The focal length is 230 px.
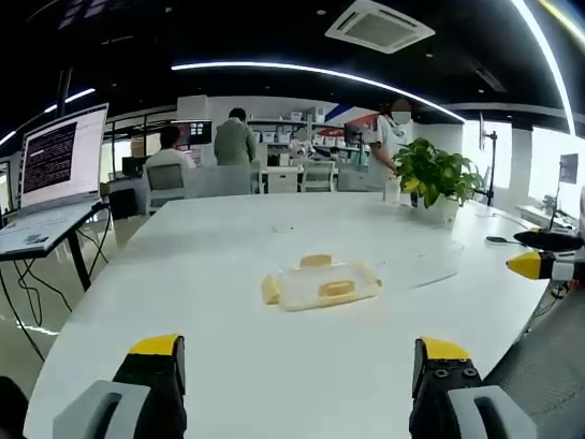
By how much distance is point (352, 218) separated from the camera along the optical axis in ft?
2.631

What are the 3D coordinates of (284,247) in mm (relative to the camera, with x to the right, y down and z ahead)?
(-18, 67, 544)

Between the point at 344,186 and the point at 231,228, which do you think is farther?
the point at 344,186

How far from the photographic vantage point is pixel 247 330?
27.3 centimetres

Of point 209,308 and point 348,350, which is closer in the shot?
point 348,350

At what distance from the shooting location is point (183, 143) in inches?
121.68

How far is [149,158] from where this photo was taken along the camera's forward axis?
76.20 inches

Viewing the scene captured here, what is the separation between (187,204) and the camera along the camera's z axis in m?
1.027

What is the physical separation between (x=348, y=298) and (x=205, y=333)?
220 mm

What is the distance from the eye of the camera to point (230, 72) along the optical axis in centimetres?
448.8

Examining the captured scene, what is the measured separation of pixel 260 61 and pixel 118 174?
420.3 cm

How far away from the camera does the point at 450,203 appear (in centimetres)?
70.8

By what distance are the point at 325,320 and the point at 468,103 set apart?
676.0 cm

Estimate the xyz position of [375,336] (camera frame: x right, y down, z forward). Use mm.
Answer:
(109, 154, 258)

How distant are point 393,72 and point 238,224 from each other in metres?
5.113

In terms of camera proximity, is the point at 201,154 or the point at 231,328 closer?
the point at 231,328

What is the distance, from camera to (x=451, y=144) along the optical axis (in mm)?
5534

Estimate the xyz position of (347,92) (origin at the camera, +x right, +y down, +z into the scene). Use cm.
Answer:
(155.8, -375.0, 580.0)

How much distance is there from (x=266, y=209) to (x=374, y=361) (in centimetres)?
74.1

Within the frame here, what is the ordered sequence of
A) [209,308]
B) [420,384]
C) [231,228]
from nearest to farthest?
1. [420,384]
2. [209,308]
3. [231,228]

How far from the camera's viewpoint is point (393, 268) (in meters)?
0.439

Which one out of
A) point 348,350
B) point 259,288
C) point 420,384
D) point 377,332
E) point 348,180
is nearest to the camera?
point 420,384

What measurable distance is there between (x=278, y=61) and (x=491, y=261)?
4.757 meters
